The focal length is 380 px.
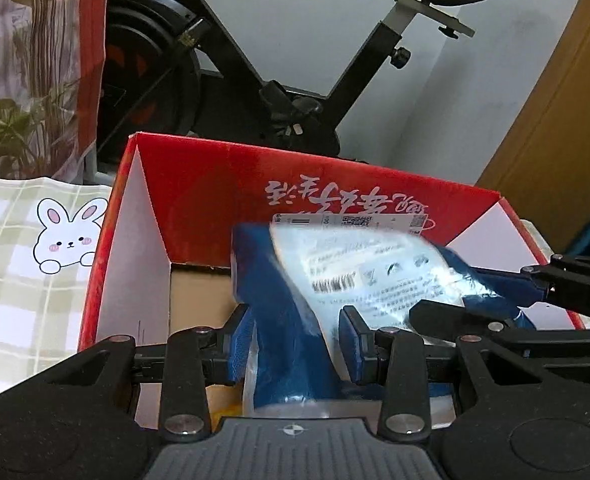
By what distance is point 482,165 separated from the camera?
74.9 cm

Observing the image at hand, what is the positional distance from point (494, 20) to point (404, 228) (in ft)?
2.74

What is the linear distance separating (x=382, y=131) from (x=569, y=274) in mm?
1151

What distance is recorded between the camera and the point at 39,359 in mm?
211

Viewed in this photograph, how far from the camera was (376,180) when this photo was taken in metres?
0.26

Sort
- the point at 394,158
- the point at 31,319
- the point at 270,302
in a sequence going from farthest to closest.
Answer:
the point at 394,158, the point at 31,319, the point at 270,302

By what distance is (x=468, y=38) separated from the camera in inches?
34.13

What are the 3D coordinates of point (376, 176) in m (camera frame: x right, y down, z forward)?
(0.058, -0.045, 0.262)

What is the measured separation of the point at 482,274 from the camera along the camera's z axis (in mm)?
195

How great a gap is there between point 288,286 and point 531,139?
0.64 m

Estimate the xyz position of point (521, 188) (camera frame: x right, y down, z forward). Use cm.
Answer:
(44.9, -9.8, 64.1)

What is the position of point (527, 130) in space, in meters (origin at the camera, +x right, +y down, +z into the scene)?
(0.432, -0.199, 0.576)

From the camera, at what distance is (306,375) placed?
0.13m

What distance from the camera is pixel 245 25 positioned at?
0.99 metres

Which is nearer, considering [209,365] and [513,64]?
[209,365]

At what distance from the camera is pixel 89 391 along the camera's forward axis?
70mm

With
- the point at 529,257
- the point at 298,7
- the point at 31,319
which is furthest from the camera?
the point at 298,7

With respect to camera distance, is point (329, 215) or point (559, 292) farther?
point (329, 215)

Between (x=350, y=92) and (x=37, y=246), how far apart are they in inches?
30.63

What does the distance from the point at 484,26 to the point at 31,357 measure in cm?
112.5

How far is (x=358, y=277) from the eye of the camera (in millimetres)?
169

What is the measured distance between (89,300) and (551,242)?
89.5 cm

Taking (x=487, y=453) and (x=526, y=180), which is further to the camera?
(x=526, y=180)
